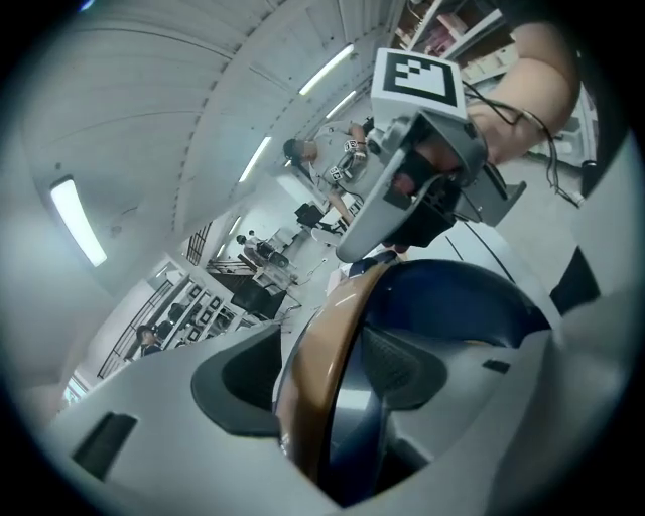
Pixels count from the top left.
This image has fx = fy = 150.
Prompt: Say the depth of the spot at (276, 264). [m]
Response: 3.410 m

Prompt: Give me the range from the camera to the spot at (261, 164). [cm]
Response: 419.7 cm

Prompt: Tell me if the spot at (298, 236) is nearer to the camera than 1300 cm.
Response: yes

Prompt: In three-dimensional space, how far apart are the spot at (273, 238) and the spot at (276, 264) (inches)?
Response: 91.1 in

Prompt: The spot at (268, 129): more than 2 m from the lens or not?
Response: yes

